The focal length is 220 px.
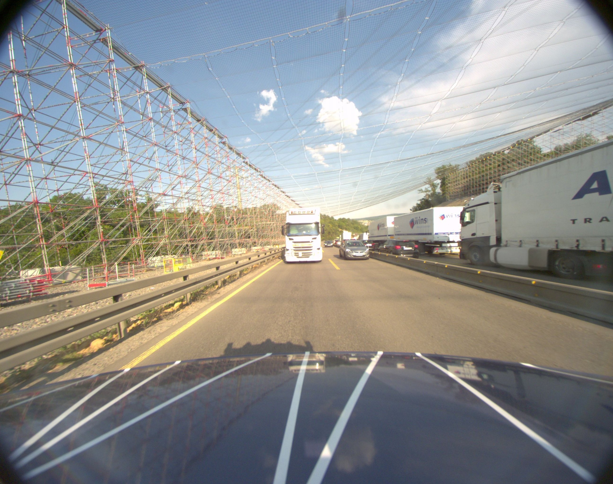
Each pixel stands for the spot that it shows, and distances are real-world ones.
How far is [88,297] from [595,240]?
653 inches

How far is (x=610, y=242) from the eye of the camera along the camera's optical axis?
5.94 meters

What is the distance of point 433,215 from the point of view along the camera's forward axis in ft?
50.2

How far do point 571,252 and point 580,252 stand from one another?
0.23 metres

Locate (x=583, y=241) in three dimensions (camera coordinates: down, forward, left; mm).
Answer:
(-90, 6505, -8344)

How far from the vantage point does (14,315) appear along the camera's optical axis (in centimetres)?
607

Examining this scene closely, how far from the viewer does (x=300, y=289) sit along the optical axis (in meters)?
7.41

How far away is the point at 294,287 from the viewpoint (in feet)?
25.5

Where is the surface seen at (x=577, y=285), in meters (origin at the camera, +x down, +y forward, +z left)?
(1.28, 6.75, -8.46)

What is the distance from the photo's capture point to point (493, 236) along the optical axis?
9754mm

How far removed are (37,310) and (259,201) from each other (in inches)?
1608

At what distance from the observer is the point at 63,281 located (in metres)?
11.9

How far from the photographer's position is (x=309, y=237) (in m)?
15.0

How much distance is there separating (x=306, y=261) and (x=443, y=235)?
9951mm

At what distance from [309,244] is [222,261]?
1146cm

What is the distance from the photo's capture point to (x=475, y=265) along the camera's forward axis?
35.4ft

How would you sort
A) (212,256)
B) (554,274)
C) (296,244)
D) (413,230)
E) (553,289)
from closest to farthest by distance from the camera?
(553,289) → (554,274) → (296,244) → (413,230) → (212,256)

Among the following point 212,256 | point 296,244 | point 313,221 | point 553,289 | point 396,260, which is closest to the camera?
point 553,289

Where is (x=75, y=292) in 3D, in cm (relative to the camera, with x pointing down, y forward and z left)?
(212, 955, 1031)

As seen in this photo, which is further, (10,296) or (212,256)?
(212,256)

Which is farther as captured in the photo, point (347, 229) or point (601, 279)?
point (347, 229)

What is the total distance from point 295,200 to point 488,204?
70.8 metres
